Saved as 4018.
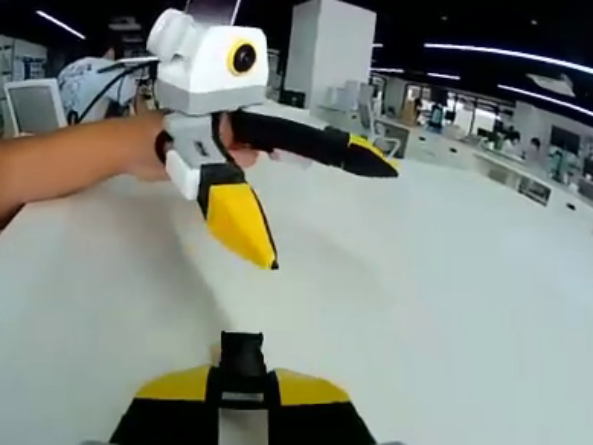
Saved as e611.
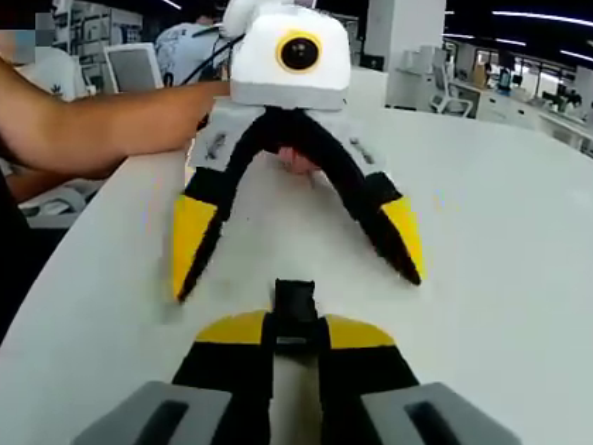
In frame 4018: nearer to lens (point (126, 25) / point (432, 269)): Point (432, 269).
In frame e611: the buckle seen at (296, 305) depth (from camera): 0.136 m.
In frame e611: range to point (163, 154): 0.316 m.
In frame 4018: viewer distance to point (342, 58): 4.503 m.
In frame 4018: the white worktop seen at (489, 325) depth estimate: 0.205 m.
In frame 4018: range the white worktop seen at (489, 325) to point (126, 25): 6.812 m.
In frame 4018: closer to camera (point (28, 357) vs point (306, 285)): Point (28, 357).
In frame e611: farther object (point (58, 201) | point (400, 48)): Point (400, 48).
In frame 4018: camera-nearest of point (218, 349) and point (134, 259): Point (218, 349).
